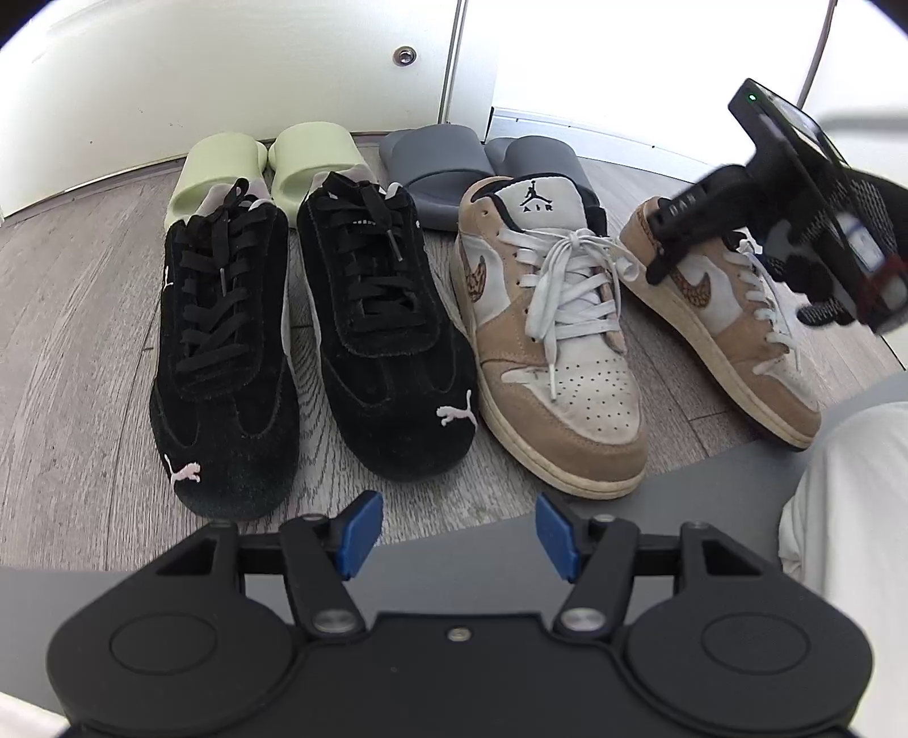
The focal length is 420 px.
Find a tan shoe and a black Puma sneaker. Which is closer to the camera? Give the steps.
Tan shoe: pixel (534, 277), depth ≈ 23.5 cm
Black Puma sneaker: pixel (225, 411), depth ≈ 18.3 cm
Depths: 18.3 < 23.5
Answer: black Puma sneaker
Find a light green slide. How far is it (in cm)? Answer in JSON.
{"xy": [307, 150], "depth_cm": 35.3}
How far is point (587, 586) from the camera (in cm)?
6.6
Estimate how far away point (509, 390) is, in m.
0.230
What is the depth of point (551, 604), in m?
0.189
